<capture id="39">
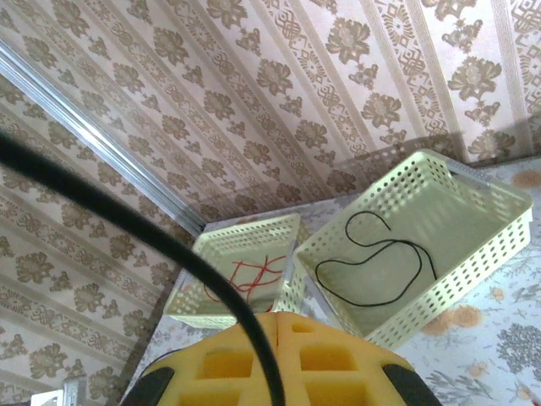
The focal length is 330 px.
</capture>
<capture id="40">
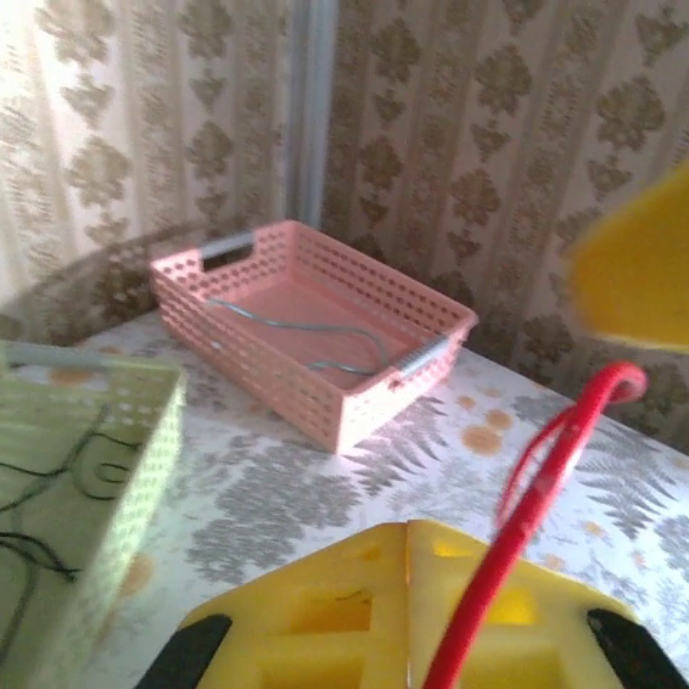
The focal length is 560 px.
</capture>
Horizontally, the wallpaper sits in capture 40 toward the right.
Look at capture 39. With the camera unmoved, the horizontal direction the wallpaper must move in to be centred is right.
